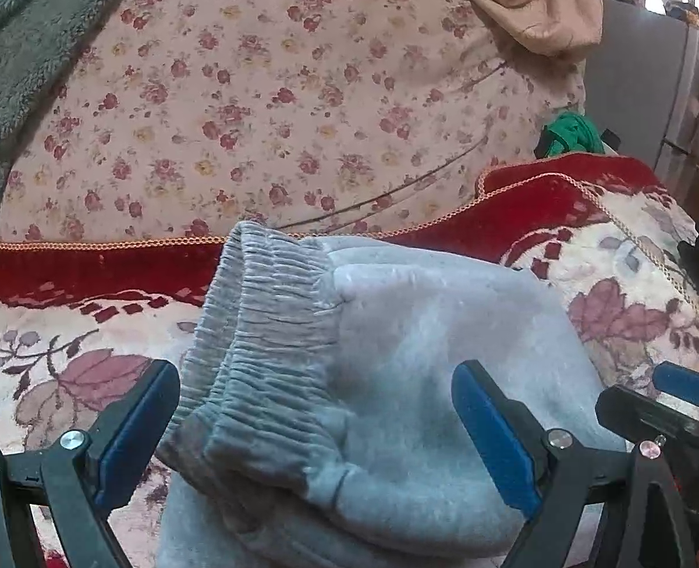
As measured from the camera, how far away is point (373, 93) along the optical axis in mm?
497

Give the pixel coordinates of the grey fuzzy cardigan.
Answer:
(28, 22)

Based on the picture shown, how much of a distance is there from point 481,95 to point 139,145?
555mm

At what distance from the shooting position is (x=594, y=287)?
1.181 feet

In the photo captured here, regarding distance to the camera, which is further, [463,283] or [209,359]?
[463,283]

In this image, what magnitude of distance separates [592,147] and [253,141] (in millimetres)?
648

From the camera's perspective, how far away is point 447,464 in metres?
0.131

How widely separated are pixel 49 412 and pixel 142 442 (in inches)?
9.66

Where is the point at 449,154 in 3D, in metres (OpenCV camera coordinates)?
(0.159, -0.198, 0.517)

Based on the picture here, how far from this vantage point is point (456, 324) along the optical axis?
0.162 metres

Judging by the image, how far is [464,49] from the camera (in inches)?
19.64

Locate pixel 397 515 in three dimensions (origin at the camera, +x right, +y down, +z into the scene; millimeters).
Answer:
(17, 75, 98)

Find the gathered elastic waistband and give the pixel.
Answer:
(261, 325)

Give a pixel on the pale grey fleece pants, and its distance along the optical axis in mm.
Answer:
(377, 395), 158 mm

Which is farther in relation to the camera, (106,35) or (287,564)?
(106,35)

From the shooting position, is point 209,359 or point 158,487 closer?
point 209,359

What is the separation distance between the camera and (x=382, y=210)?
0.506 meters

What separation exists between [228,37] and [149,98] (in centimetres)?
14.1

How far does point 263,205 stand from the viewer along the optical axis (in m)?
0.455

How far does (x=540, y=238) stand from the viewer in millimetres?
435
